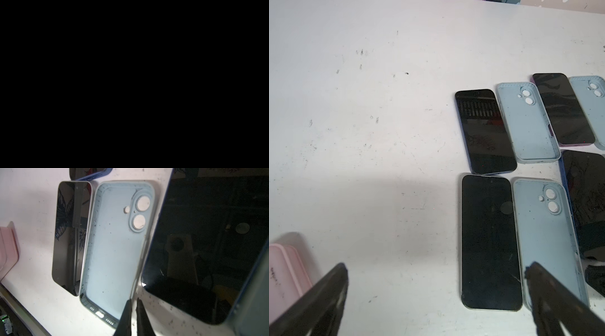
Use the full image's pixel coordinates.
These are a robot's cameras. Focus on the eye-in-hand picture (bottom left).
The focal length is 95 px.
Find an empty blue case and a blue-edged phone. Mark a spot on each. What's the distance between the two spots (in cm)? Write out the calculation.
Empty blue case: at (116, 247), depth ≈ 11.1 cm
Blue-edged phone: at (204, 240), depth ≈ 7.4 cm
Offset in the image plane ≈ 7.5 cm
Depth offset = 11.1 − 7.4 = 3.7 cm
Total distance = √(offset in the image plane² + depth offset²) = √(7.5² + 3.7²) = 8.4 cm
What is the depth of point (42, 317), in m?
0.193
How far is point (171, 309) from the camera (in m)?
0.093
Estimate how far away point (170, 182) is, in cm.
8.1
